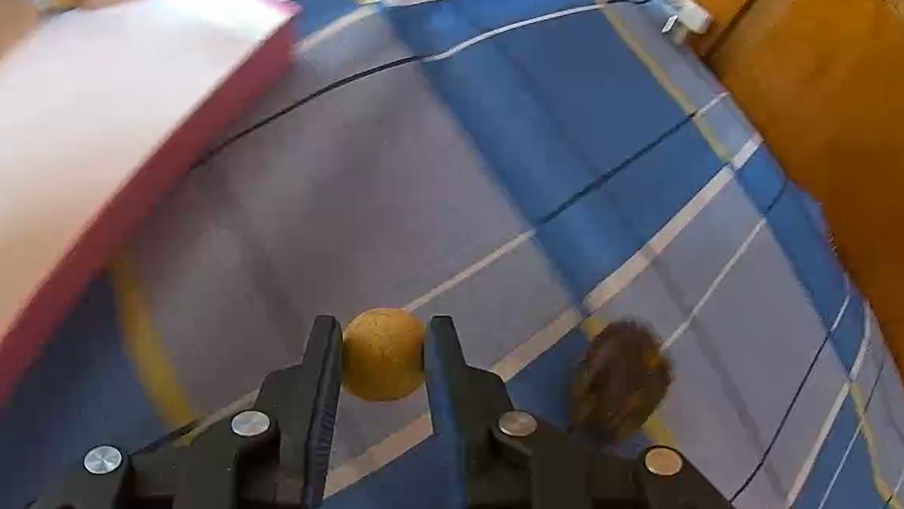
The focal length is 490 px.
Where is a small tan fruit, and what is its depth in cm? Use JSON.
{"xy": [383, 354], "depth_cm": 11.3}
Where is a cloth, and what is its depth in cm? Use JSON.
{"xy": [512, 123], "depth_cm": 22.1}
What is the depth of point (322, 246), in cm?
17.8
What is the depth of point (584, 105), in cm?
23.7
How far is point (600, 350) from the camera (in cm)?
15.6
